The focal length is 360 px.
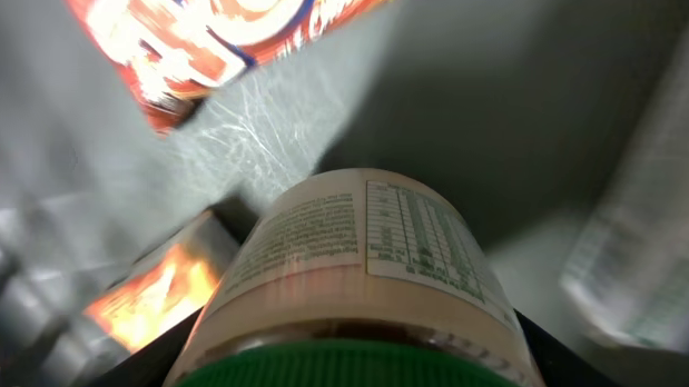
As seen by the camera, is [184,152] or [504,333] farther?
[184,152]

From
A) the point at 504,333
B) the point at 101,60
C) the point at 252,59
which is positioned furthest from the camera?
the point at 101,60

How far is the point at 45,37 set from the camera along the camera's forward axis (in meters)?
0.11

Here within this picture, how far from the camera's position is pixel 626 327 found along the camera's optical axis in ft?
0.38

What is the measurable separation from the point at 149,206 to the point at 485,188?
4.68 inches

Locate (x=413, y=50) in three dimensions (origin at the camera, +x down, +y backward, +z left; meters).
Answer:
(-0.040, -0.102, -0.019)

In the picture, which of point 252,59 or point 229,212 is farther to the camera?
point 229,212

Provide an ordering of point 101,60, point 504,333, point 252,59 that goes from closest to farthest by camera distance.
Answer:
1. point 504,333
2. point 252,59
3. point 101,60

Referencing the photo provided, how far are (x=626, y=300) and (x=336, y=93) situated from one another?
0.361 ft

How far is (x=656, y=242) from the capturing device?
0.10 meters

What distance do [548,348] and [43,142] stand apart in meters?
0.16

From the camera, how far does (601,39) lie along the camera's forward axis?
0.314 feet

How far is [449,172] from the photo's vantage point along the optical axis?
116 mm

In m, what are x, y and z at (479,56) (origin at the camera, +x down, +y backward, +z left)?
(-0.039, -0.101, -0.038)

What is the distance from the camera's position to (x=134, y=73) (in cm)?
9.5

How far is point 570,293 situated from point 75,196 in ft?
0.60

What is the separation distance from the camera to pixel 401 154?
0.12m

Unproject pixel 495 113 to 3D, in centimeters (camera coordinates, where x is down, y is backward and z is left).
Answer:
(-2.4, -10.7, -4.5)

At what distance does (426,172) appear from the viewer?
11.6 centimetres

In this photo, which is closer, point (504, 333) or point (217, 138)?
point (504, 333)

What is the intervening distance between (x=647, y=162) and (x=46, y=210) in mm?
206

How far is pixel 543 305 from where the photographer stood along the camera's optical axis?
0.13 meters

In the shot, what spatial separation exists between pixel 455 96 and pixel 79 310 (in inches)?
7.11
